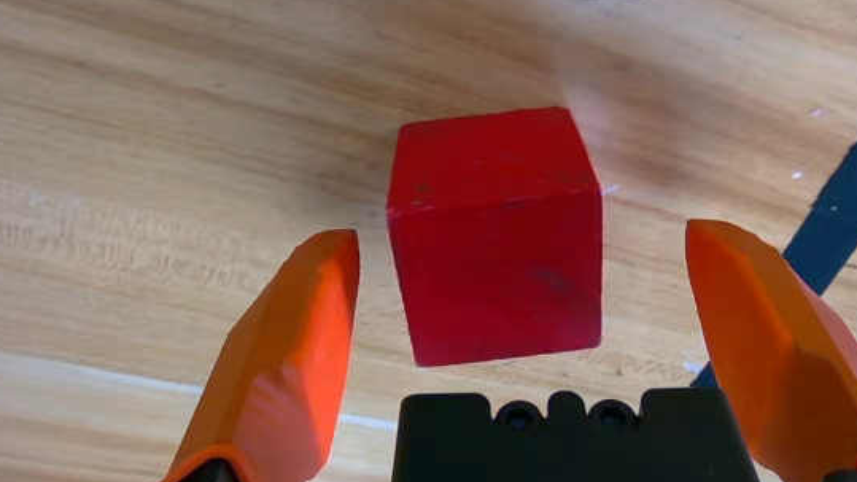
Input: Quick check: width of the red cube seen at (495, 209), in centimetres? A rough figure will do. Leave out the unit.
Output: 4
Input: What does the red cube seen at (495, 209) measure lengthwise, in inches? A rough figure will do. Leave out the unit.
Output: 2
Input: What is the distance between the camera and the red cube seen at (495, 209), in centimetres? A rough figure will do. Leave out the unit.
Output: 11
